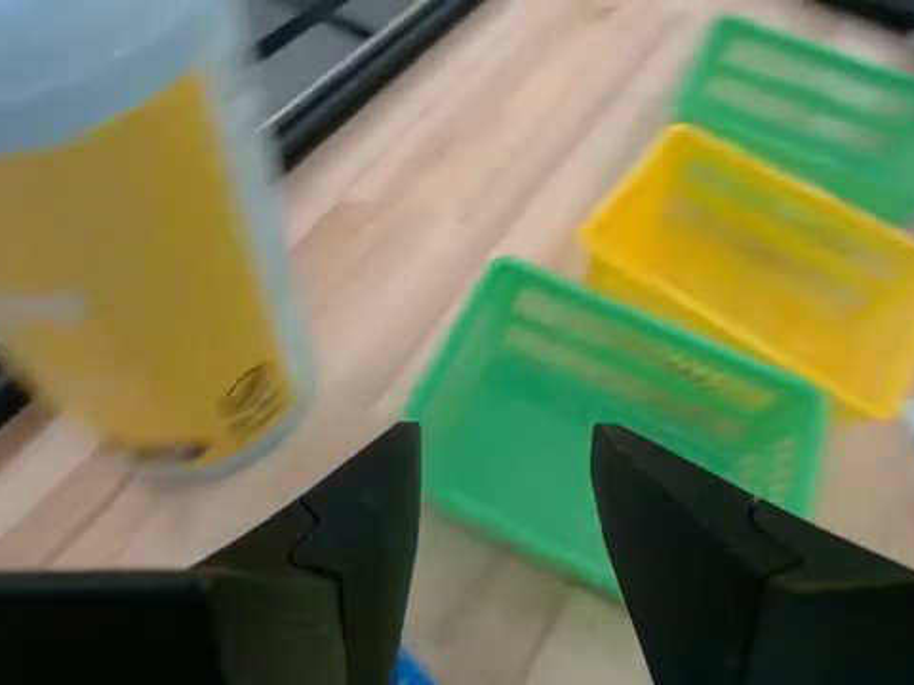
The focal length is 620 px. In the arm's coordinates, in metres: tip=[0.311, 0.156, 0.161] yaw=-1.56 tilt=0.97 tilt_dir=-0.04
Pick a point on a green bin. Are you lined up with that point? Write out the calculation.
Green bin: at (560, 362)
Going straight down, the gripper lands at: (453, 637)
Offset right in the image ≈ 0.050 m
Offset up in the image ≈ 0.119 m
Image right, in the arm's axes = (cos(yaw), sin(yaw)) = (cos(-1.56), sin(-1.56)) = (0.011, -1.000)
Image up, in the arm's axes = (-sin(yaw), cos(yaw)) = (1.000, 0.011)
Move = offset right × image right + offset up × image up = 0.050 × (0.011, -1.000) + 0.119 × (1.000, 0.011) = (0.120, -0.049) m
Goal = tip + move = (0.311, 0.156) + (0.120, -0.049) = (0.431, 0.107) m
Length of the move = √(0.120² + (-0.049)²) = 0.130 m
Lined up (within 0.02 m)? 0.130 ≥ 0.02, so no
